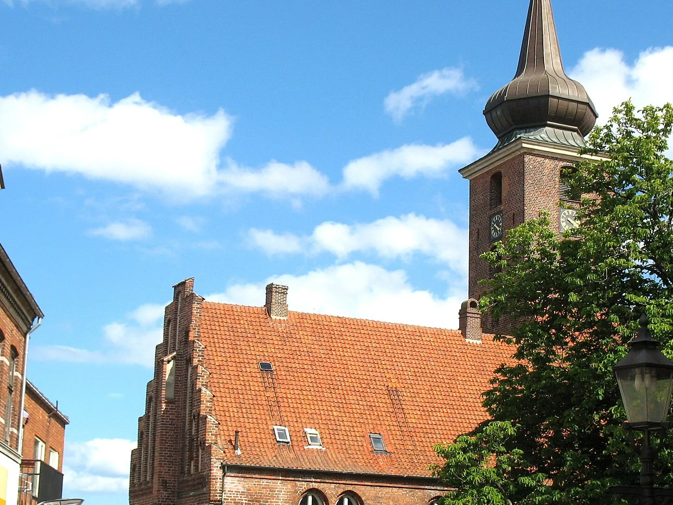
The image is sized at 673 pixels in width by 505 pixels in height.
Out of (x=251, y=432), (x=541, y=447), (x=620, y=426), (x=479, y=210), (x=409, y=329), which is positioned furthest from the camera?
(x=479, y=210)

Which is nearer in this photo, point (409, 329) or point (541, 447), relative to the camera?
point (541, 447)

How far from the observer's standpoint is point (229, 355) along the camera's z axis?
3997cm

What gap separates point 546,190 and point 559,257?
27.7m

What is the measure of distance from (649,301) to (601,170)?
3780 millimetres

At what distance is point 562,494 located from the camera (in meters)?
23.1

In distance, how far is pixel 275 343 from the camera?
136 feet

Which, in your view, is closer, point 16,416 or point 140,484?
point 16,416

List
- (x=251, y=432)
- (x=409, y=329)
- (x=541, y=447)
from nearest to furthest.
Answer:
1. (x=541, y=447)
2. (x=251, y=432)
3. (x=409, y=329)

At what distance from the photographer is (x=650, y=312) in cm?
2192

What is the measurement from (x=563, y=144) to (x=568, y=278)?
31.1 m

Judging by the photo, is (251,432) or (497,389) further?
(251,432)

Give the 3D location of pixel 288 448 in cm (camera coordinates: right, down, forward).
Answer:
(-151, 610, 3757)

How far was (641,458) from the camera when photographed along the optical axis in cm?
970

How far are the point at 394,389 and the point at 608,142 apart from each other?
18.5 m

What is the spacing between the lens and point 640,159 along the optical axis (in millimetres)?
24407

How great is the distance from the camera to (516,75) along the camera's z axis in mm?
57069

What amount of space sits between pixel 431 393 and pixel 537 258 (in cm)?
1734

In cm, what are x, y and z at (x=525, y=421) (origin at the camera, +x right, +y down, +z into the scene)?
(407, 363, 2580)

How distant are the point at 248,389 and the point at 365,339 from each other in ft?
20.1

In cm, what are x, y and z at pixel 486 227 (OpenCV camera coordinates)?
(681, -114, 5479)

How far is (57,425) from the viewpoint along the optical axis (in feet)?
137

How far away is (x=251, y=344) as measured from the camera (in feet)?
134
